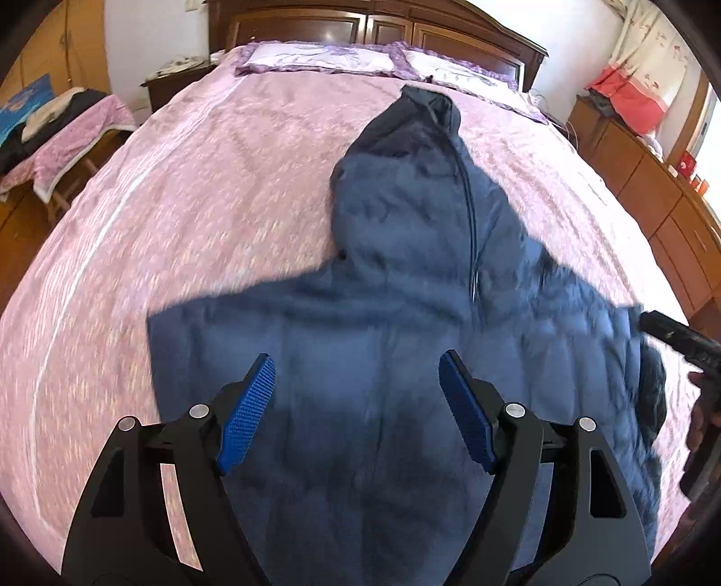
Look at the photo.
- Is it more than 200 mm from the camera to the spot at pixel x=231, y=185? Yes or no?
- yes
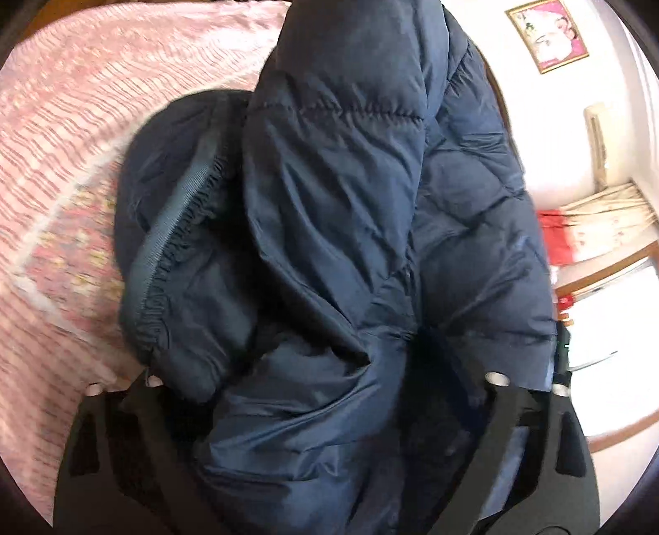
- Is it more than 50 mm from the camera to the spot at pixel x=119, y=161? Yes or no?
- yes
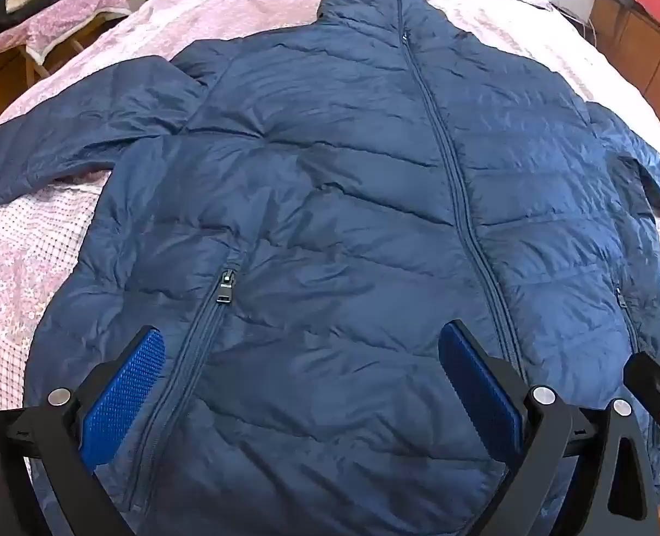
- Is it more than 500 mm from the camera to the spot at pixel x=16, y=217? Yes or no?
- no
